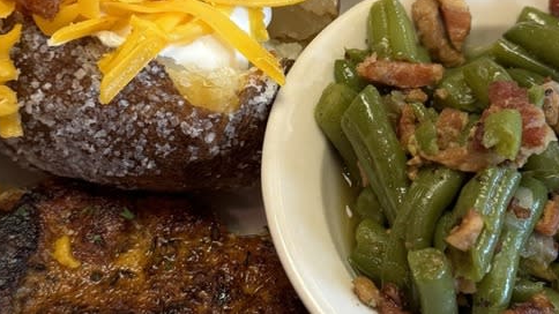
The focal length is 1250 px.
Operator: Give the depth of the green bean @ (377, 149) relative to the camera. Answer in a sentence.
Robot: Relative to the camera, the green bean @ (377, 149) sits at a depth of 0.315 meters.
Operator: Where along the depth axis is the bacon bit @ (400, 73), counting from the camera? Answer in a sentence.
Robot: The camera is separated from the bacon bit @ (400, 73) by 0.329 meters.
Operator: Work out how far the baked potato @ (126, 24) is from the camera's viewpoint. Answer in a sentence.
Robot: The camera sees the baked potato @ (126, 24) at a depth of 0.322 meters.
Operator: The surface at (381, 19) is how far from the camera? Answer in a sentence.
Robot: Seen from the camera, the surface at (381, 19) lies at a depth of 0.340 meters.
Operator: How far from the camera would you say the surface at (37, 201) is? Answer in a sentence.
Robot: From the look of it, the surface at (37, 201) is 0.341 meters from the camera.
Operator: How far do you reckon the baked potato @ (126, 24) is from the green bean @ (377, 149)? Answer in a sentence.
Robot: The baked potato @ (126, 24) and the green bean @ (377, 149) are 0.072 meters apart.
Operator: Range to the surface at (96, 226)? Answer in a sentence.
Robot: The camera sees the surface at (96, 226) at a depth of 0.339 meters.
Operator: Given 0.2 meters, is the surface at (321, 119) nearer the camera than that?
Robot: No
